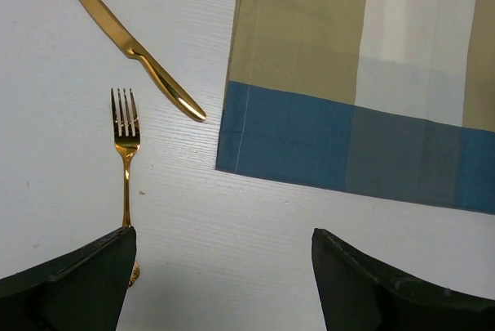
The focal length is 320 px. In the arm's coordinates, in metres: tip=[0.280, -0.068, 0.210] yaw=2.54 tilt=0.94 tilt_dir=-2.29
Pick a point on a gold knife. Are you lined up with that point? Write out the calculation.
Gold knife: pixel (104, 18)
Spot straight below the gripper: (200, 223)
Error right in the picture: about -0.104 m
Error up in the picture: about 0.215 m
Picture right, in the arm's axes = (cos(yaw), sin(yaw)) = (cos(2.54), sin(2.54)) = (-0.824, 0.566)
Picture up, in the arm's axes = (-sin(yaw), cos(yaw)) = (-0.566, -0.824)
Move = error right * picture right + error up * picture up = -0.104 * (-0.824, 0.566) + 0.215 * (-0.566, -0.824) = (-0.036, -0.236) m
Goal = tip + move = (0.280, -0.068) + (-0.036, -0.236) = (0.244, -0.304) m
Distance to move = sqrt((-0.036)^2 + (-0.236)^2) = 0.239 m
Lined up (within 0.02 m)? 0.239 >= 0.02, so no
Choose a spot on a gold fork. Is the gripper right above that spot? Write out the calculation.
Gold fork: pixel (126, 130)
Spot straight below the gripper: (200, 223)
Error right in the picture: about -0.080 m
Error up in the picture: about 0.098 m
Picture right, in the arm's axes = (cos(yaw), sin(yaw)) = (cos(2.54), sin(2.54)) = (-0.824, 0.566)
Picture up, in the arm's axes = (-sin(yaw), cos(yaw)) = (-0.566, -0.824)
Move = error right * picture right + error up * picture up = -0.080 * (-0.824, 0.566) + 0.098 * (-0.566, -0.824) = (0.010, -0.126) m
Goal = tip + move = (0.280, -0.068) + (0.010, -0.126) = (0.290, -0.194) m
Distance to move = sqrt(0.010^2 + (-0.126)^2) = 0.126 m
Lined up (within 0.02 m)? 0.126 >= 0.02, so no
